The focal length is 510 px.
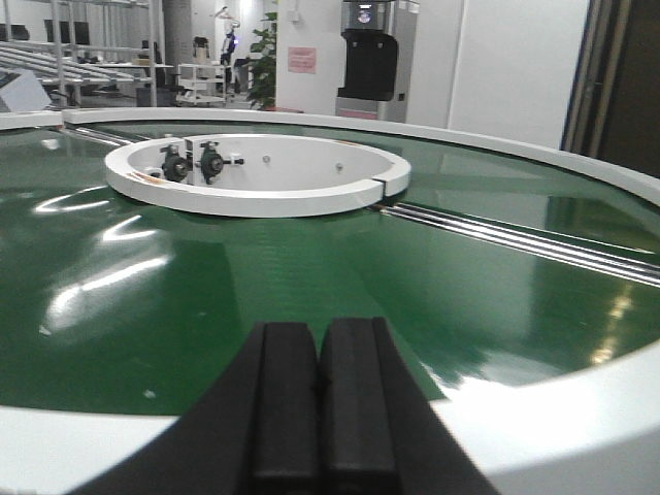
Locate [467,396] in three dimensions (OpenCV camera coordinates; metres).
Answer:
(0.111, 0.132, 0.392)

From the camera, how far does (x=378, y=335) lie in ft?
0.365

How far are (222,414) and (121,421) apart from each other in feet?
0.783

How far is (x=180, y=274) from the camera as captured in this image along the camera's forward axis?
562mm

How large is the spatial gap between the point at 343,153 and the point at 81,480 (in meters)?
1.052

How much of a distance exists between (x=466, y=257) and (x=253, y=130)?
1.062 metres

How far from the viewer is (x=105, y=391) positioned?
0.367 meters

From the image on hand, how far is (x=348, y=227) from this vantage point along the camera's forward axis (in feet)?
2.498

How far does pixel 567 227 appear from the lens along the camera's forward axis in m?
0.830

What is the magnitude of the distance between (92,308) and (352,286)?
0.265 meters

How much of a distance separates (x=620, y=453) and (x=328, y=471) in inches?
12.21

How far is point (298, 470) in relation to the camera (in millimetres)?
77

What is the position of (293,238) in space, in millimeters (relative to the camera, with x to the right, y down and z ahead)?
(-40, 20, 693)

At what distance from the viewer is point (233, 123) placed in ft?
5.601

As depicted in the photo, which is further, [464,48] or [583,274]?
[464,48]

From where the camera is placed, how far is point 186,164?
1.125 m

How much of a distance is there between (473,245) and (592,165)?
0.685 m

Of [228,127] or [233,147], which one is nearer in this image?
[233,147]

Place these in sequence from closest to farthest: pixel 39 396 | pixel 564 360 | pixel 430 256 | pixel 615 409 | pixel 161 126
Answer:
pixel 615 409, pixel 39 396, pixel 564 360, pixel 430 256, pixel 161 126

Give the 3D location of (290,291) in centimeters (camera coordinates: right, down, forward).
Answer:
(-3.5, 7.2, 54.5)

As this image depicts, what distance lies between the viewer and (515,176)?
1168 mm

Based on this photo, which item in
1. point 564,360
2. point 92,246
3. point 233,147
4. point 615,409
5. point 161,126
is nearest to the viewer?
point 615,409

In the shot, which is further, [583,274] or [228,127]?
[228,127]
